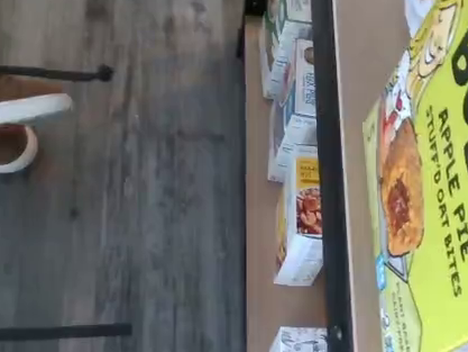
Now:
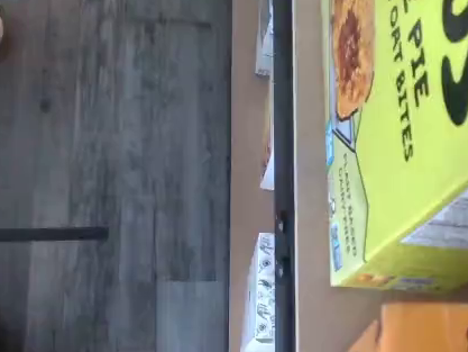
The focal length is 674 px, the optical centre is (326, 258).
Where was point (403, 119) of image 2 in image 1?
[451, 267]
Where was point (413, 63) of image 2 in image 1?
[458, 231]
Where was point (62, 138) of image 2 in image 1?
[89, 242]
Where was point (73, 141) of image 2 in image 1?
[100, 244]
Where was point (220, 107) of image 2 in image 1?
[234, 210]
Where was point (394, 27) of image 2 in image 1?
[441, 203]
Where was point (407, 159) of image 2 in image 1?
[457, 295]
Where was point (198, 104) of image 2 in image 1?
[214, 207]
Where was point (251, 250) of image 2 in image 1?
[269, 341]
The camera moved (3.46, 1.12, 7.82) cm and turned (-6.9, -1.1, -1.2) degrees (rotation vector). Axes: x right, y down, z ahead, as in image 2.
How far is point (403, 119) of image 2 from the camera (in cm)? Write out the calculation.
Same point in image 1: (451, 267)
Lens distortion: small
Without the rotation = (451, 267) rotated by (6.9, 1.1, 1.2) degrees = (466, 188)
Shift in y = 188 - 119 = 69 px
Pixels from centre = 188 - 258 = -70 px
Depth = (focal length * move down - pixels from centre * move ahead) / shift = (674 * 1.12 - (-70) * 7.82) / 69 = (754.88 - (-547.4)) / 69 = 1302.28 / 69 = 18.9 cm
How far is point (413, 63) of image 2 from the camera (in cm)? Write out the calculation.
Same point in image 1: (458, 231)
Lens distortion: small
Without the rotation = (458, 231) rotated by (6.9, 1.1, 1.2) degrees = (475, 152)
Shift in y = 152 - 63 = 89 px
Pixels from centre = 152 - 258 = -106 px
Depth = (focal length * move down - pixels from centre * move ahead) / shift = (674 * 1.12 - (-106) * 7.82) / 89 = (754.88 - (-828.92)) / 89 = 1583.8 / 89 = 17.8 cm
